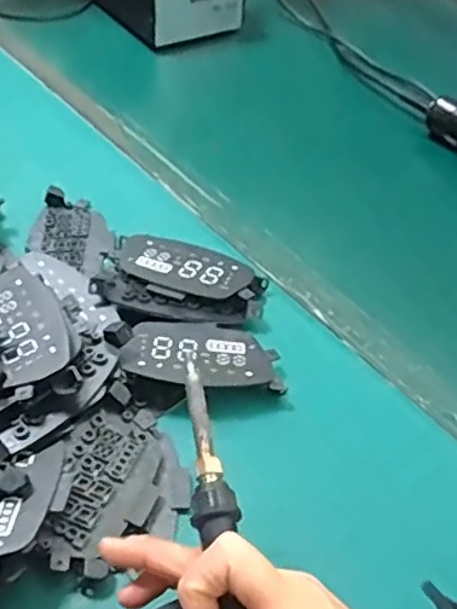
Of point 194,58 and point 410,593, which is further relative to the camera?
point 194,58

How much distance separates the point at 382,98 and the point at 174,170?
0.917 feet

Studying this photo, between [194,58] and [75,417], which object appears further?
[194,58]

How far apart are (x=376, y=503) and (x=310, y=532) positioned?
0.159 feet

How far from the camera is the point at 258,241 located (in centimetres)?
59.9

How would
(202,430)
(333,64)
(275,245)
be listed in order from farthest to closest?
1. (333,64)
2. (275,245)
3. (202,430)

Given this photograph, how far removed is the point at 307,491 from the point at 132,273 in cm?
20.6

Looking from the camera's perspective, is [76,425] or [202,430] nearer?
[202,430]

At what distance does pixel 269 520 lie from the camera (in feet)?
1.47

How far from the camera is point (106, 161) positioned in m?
0.69

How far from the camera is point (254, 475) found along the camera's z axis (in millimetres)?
454

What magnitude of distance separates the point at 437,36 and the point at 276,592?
78.8 centimetres

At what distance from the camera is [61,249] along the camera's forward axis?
1.858 ft

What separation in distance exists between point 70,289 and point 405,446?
10.24 inches

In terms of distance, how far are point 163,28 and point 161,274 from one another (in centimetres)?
42.0

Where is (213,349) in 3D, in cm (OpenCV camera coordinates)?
(-1.0, 3.3, 47.6)

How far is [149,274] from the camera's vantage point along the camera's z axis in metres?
0.52

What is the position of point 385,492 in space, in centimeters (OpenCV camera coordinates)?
(10.2, 12.3, 43.7)

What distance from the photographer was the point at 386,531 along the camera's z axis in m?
0.43

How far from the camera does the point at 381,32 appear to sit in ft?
2.96

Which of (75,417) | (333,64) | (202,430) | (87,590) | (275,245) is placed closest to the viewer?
(202,430)

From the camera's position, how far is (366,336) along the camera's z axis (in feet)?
1.72

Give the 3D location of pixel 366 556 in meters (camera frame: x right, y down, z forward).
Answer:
(0.091, 0.166, 0.432)
